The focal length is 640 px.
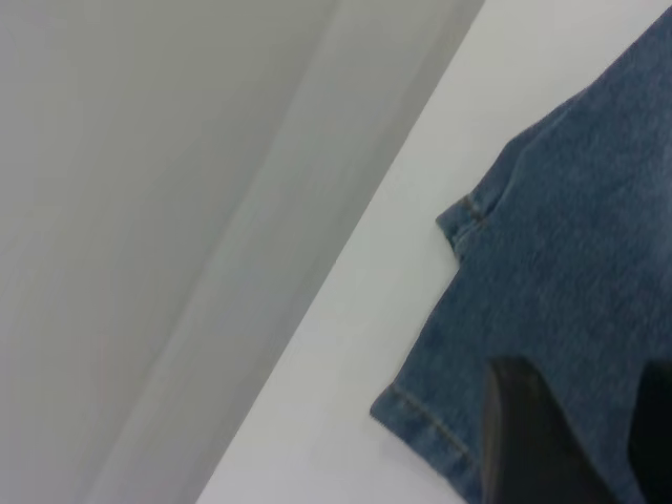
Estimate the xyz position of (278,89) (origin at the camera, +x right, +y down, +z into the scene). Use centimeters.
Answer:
(-3.5, -9.3, 35.1)

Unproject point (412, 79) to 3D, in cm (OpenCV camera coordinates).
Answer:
(3.5, -9.1, 32.5)

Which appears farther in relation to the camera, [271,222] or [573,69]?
[271,222]

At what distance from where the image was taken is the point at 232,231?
361mm

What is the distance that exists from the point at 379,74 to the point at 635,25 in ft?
0.418

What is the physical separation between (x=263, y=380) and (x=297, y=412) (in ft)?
0.120

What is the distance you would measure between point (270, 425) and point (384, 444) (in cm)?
7.0

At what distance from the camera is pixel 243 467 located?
0.322m

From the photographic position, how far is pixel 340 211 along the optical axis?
1.096ft

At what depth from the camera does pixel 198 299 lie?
1.199 ft

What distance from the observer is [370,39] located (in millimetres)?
344

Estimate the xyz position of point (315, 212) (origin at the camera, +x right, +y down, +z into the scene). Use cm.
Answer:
(-1.5, -2.5, 34.4)

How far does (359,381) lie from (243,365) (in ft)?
0.289

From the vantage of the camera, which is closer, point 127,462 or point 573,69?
point 573,69

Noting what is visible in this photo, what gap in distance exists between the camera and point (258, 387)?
339 millimetres

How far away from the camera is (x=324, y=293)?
0.319 m

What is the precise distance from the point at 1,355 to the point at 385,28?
25.8cm

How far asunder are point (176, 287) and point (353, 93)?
0.474 feet

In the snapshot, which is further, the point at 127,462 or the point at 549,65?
the point at 127,462

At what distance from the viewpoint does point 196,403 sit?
364mm

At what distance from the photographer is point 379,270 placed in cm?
30.1
